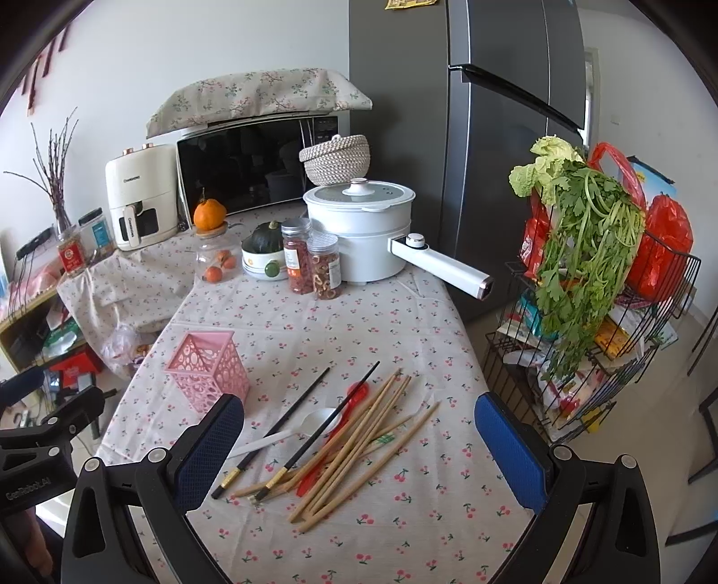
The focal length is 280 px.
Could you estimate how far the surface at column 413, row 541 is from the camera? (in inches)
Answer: ~8.0in
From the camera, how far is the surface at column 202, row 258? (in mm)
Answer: ~567mm
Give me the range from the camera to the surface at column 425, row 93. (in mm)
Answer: ~539mm
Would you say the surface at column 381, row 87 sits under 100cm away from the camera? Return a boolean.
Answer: true
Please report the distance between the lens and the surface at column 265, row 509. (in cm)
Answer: ~23.5cm
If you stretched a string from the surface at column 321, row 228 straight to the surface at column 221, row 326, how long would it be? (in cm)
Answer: ~27.0cm
